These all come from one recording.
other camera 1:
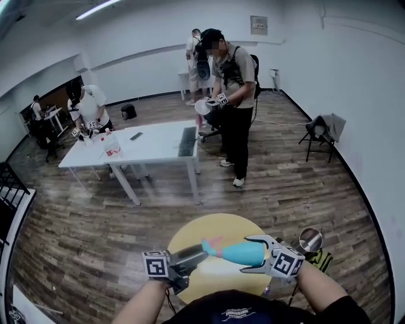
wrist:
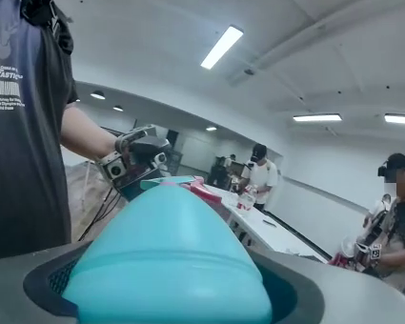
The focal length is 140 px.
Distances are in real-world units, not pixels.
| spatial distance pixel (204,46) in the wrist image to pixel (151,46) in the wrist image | 1.8 meters |
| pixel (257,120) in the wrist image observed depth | 6.4 meters |
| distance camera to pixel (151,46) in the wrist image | 4.1 meters |
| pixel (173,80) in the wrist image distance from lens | 4.9 meters |
